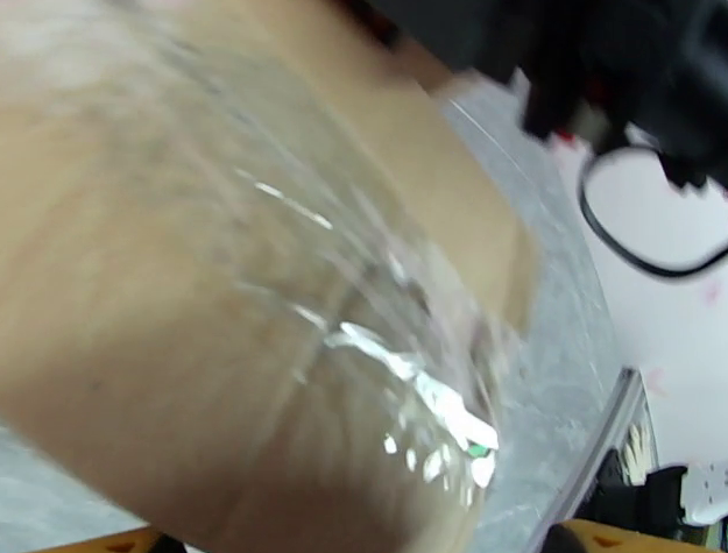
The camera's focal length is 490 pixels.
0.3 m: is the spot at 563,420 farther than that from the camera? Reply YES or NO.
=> YES
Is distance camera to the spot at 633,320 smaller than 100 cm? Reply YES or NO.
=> YES
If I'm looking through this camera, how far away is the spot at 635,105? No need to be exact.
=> Depth: 9 cm.
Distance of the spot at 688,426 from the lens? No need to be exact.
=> Roughly 69 cm from the viewpoint.
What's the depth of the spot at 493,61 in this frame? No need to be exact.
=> Somewhere near 11 cm.
